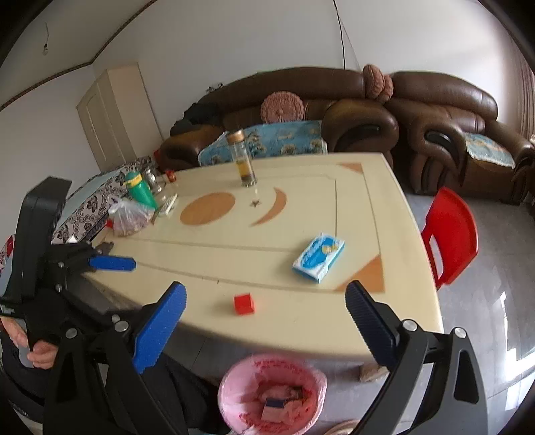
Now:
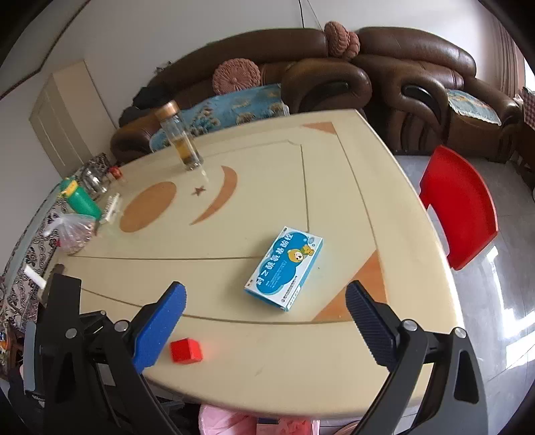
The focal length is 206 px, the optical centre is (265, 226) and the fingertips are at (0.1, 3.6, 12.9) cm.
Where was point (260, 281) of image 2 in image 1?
[303, 262]
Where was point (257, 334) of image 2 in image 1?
[296, 296]
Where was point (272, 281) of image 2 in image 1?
[310, 262]
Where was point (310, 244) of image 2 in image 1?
[336, 243]
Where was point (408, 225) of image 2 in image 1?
[405, 241]
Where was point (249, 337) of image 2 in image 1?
[291, 298]
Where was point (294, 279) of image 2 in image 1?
[324, 263]
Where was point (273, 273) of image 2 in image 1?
[311, 258]
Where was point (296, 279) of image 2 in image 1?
[326, 263]
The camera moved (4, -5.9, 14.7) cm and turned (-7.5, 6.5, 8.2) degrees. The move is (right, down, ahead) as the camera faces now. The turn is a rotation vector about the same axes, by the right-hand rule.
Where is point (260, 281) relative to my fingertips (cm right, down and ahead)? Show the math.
In image 1: (303, 262)
Lens distortion: small
Without the rotation = (303, 262) rotated by (7.5, -6.5, -8.2) degrees = (282, 230)
Shift in y = 230 − 281 = -51 px
Pixels from centre = 230 − 226 = 4 px
Depth = (focal length × move down − pixels from centre × move ahead) ÷ shift = (206 × (-5.9) − 4 × 14.7) ÷ (-51) = (-1215.4 − 58.8) ÷ (-51) = -1274.2 ÷ (-51) = 25.0 cm
Right of the camera ≈ -0.6 cm
Down from the camera ≈ 6.9 cm
Offset = (right, down, depth) − fingertips = (-0.6, 6.9, 25.0) − (0.1, 3.6, 12.9) = (-0.7, 3.3, 12.1) cm
Between the fingers? no
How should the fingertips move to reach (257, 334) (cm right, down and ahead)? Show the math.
In image 1: (296, 296)
Lens distortion: too large to triangulate
Depth ≈ 22.8 cm
Right of the camera ≈ -1.0 cm
Down from the camera ≈ 13.3 cm
Offset = (right, down, depth) − fingertips = (-1.0, 13.3, 22.8) − (0.1, 3.6, 12.9) = (-1.1, 9.7, 9.9) cm
Between the fingers? no
